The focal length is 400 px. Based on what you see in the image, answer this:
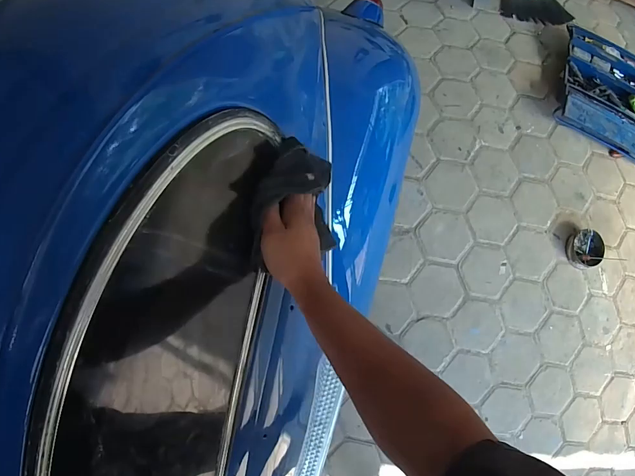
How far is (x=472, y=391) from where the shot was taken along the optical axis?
126.5 centimetres

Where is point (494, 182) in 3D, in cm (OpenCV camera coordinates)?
(67.5, -23.4, 141.5)

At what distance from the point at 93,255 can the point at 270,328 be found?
332 mm

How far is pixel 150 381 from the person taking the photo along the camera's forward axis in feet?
6.901

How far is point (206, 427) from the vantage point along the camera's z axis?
458 millimetres

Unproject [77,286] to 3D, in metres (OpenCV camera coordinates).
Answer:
(-0.201, 0.033, 0.285)

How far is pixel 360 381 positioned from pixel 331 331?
0.067m

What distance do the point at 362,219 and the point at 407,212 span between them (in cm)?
68.2

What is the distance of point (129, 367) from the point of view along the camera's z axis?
2.229 metres

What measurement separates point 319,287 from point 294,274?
35 millimetres

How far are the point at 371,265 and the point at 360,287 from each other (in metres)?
0.065

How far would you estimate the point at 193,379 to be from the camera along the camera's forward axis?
1.868 meters

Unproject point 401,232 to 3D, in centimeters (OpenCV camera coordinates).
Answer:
(30.7, -2.4, 144.4)

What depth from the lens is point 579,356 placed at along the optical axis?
121.2 cm

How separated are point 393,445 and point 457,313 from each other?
1069 millimetres

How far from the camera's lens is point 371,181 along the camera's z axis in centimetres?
81.9

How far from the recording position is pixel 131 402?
2.214 meters

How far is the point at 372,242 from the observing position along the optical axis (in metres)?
0.859
